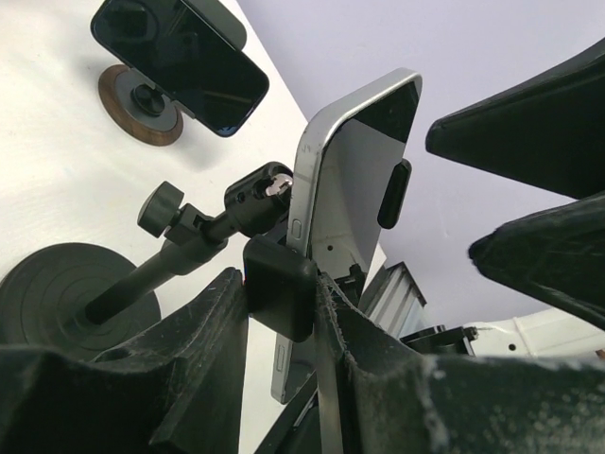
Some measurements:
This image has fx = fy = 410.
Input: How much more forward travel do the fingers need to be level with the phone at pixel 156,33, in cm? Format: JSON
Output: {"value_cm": 26.4}
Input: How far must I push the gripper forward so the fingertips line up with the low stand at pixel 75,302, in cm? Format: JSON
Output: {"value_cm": 5.3}
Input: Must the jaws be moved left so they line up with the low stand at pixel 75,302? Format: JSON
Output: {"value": true}
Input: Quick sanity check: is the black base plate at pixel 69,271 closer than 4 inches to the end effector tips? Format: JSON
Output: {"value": false}
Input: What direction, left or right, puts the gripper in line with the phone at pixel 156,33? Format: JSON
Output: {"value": "left"}
